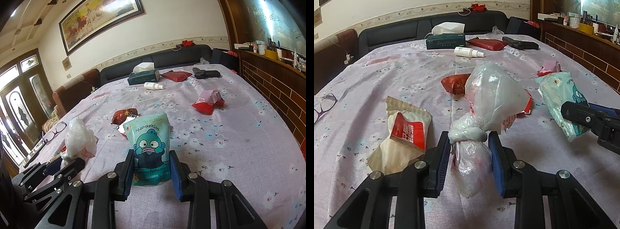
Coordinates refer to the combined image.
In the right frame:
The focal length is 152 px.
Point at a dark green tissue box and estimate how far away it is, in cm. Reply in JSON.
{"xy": [446, 38], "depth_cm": 50.8}
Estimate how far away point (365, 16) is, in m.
1.438
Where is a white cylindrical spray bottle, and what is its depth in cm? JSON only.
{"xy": [468, 52], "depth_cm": 44.8}
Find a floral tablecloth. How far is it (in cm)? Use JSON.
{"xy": [372, 70], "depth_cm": 41.3}
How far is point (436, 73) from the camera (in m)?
0.365
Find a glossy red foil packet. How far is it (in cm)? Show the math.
Pixel: (454, 83)
Edge pixels: (455, 74), (457, 95)
Span in the image = sqrt((457 - 455)^2 + (95 - 74)^2) = 21 px
Actual span: about 3.8 cm
Distance = focal length * actual span / span in the image = 152 * 3.8 / 21 = 27.5 cm
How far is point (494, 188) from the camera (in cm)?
13.1
